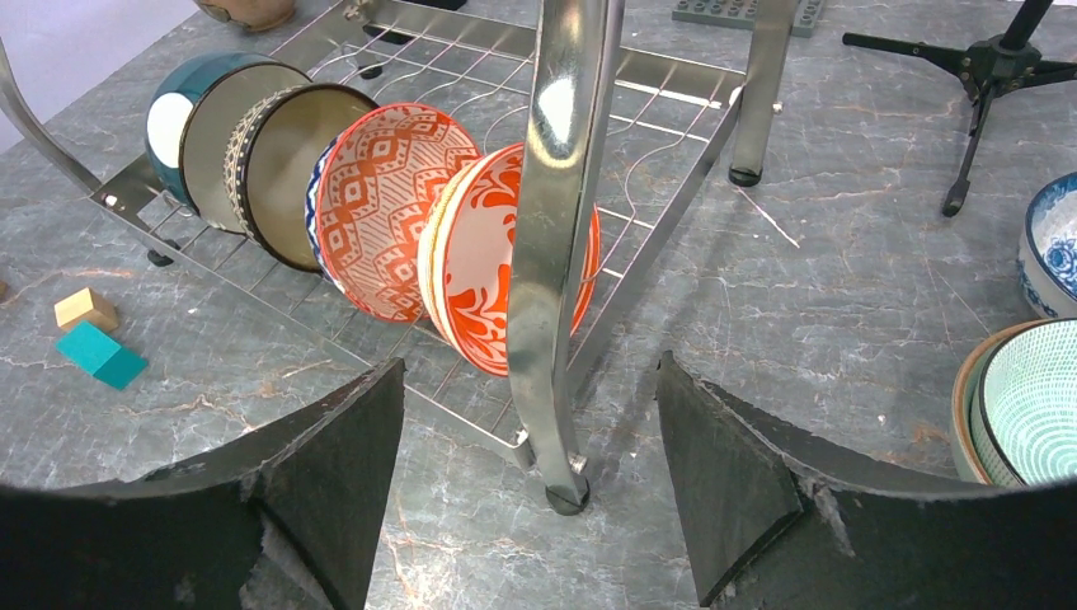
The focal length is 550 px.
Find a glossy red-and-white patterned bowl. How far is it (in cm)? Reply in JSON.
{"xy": [405, 146], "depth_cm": 28.3}
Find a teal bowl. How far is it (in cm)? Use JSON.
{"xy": [211, 89], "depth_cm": 30.0}
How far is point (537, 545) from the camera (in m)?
0.280
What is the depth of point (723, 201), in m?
0.392
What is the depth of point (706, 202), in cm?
39.3
